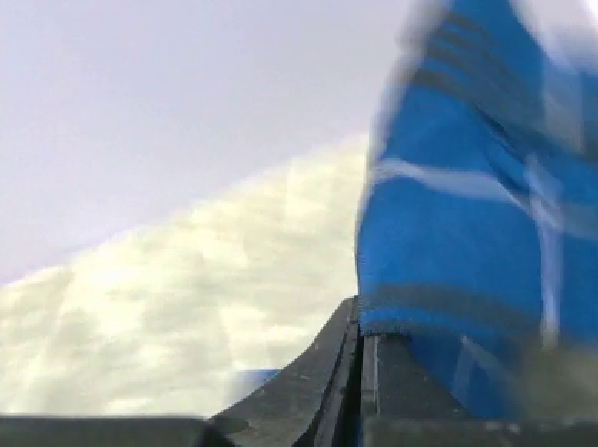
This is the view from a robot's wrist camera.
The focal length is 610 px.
Query: Please estimate how far the spot at pixel (x=112, y=11) lies from the spot at pixel (x=74, y=307). I need it in millimeters. Return JSON.
Result: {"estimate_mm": 266}
Query: Please report the distance between the lens and the spot at pixel (x=217, y=292). I need it in millimeters. Return JSON.
Result: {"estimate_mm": 450}
Query: If I'm looking through this camera, how far away is the spot at pixel (x=74, y=307) (millimeters)? Return JSON.
Result: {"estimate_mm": 514}
